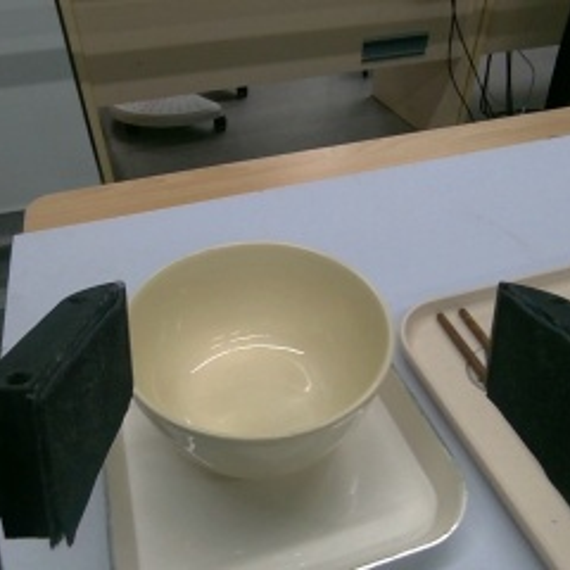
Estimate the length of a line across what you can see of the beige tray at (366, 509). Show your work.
Actual size ≈ 15.1 cm
Opposite edges: (110, 506), (449, 460)
Size in pixels = sqrt((449 - 110)^2 + (506 - 460)^2) = 342 px
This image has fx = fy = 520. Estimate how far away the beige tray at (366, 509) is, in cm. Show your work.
Depth = focal length * actual size / size in pixels = 520 * 15.1 / 342 = 23.0 cm
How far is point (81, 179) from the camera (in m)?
1.406
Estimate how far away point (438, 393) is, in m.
0.262
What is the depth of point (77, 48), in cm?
124.0
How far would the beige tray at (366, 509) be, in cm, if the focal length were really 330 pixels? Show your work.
Depth = focal length * actual size / size in pixels = 330 * 15.1 / 342 = 14.6 cm
